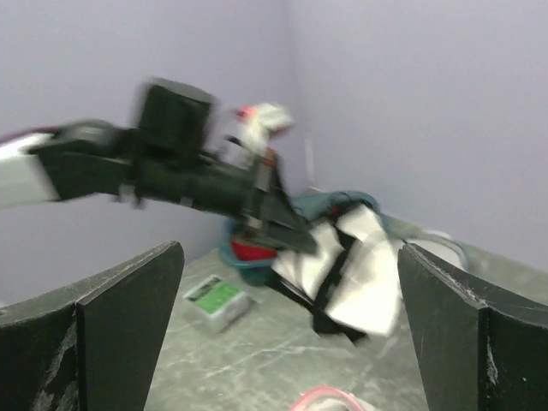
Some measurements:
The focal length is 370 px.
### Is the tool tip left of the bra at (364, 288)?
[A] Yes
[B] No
A

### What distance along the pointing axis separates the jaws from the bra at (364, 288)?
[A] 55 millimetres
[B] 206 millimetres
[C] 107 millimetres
C

